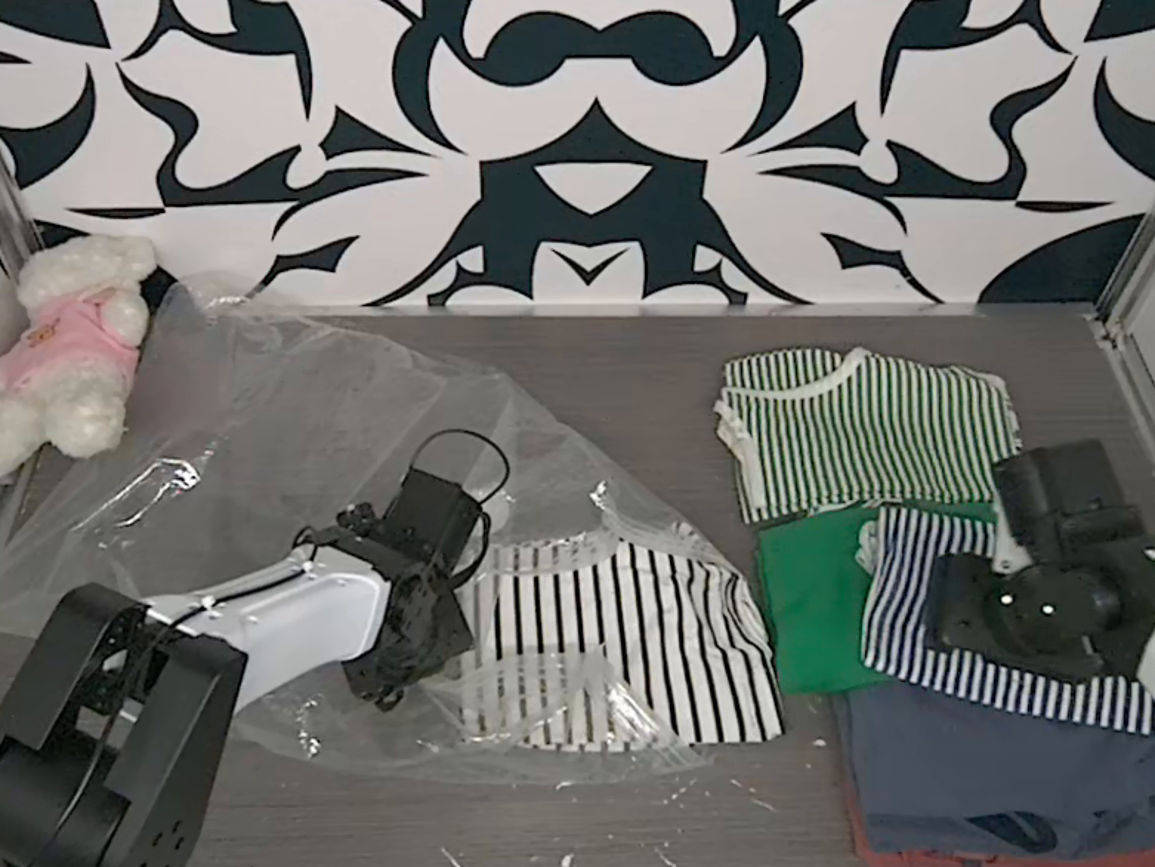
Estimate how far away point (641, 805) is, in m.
0.891
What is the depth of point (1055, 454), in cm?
64.8
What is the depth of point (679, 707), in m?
0.931
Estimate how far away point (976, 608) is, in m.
0.750
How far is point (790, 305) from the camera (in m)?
1.275
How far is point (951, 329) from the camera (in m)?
1.251
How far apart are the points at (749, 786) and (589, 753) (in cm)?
13.0
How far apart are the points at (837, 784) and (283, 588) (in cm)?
50.9
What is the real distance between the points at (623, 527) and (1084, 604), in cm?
40.3
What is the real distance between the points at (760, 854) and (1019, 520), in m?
0.358
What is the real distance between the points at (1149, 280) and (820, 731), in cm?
65.7
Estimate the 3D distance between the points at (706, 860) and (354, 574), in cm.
39.9
